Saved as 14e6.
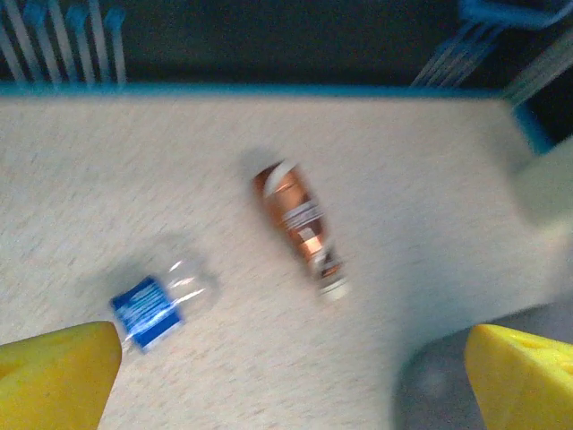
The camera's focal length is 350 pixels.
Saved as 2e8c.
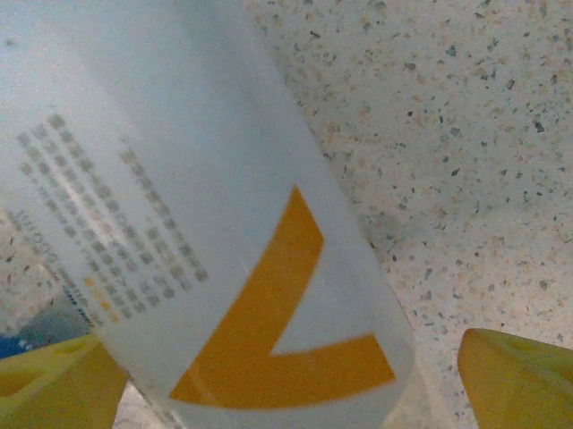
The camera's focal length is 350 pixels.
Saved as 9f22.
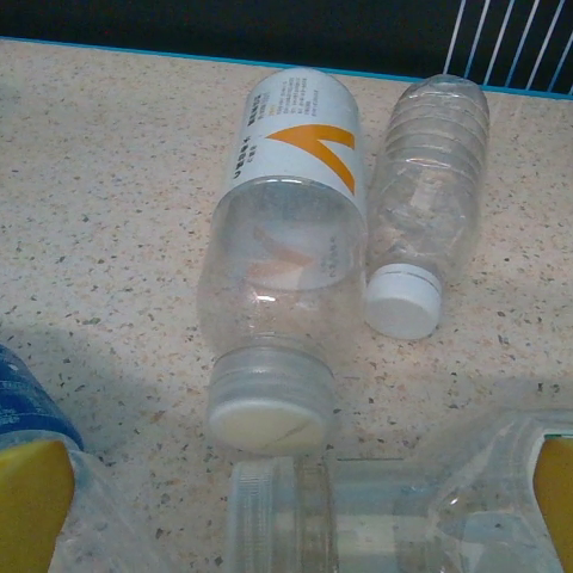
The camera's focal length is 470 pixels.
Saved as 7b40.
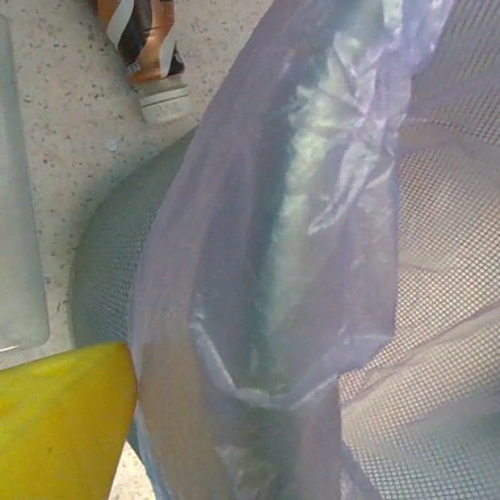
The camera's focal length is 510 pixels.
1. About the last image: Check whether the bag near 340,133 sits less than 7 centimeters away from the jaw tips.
Yep.
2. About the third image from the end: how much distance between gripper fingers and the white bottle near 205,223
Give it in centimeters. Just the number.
4.8
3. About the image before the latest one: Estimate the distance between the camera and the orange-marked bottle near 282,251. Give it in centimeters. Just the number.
17.2
